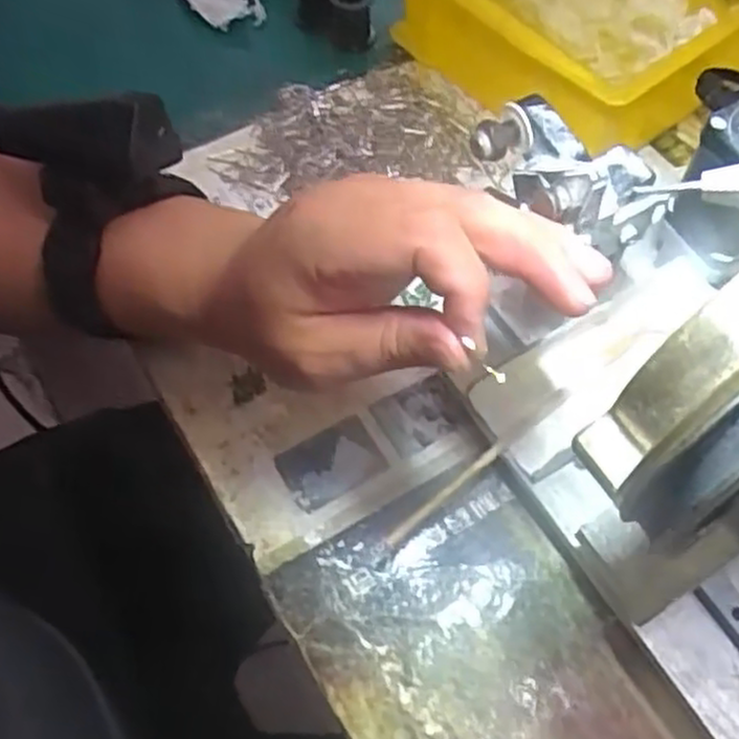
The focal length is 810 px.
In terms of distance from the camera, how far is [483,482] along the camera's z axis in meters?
0.37

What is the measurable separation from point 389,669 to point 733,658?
137 millimetres

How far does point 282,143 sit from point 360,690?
0.30 metres

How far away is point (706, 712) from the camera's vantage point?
0.30 m

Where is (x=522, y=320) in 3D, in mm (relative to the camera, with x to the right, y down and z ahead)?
(71, -22, 368)

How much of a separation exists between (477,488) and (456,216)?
15.2 cm

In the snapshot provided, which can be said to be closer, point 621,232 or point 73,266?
point 621,232

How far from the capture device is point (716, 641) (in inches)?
12.24

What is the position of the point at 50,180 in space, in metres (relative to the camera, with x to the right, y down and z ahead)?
(-0.129, -0.076, 0.341)

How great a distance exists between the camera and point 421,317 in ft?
0.89

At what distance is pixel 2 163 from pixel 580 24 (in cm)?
31.7

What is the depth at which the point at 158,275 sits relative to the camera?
33.0 centimetres

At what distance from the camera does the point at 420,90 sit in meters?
0.48

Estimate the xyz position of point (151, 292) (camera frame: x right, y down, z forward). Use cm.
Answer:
(-8.7, -3.1, 33.3)

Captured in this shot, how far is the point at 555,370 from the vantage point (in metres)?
0.39

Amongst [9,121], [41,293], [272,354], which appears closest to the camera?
[272,354]

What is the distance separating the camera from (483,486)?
368 millimetres

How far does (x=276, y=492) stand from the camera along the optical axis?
0.37 metres

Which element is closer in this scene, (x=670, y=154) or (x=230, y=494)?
(x=230, y=494)

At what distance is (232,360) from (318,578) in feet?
0.37

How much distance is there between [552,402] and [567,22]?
0.24 meters

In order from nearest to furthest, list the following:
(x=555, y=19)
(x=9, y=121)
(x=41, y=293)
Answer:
(x=9, y=121) < (x=41, y=293) < (x=555, y=19)

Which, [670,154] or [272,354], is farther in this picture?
[670,154]
